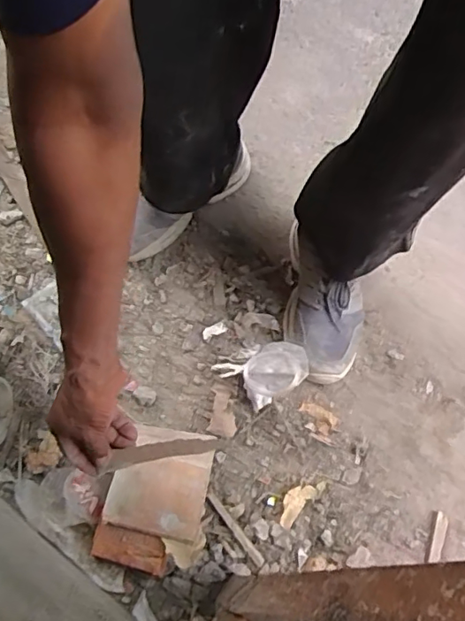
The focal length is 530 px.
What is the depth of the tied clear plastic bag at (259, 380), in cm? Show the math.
Endpoints: (210, 370), (309, 367)
Actual size ≈ 13.4 cm
Size in pixels = √((309 - 210)² + (370 - 367)²) = 99 px
Depth = focal length · actual size / size in pixels = 530 · 13.4 / 99 = 71.7 cm
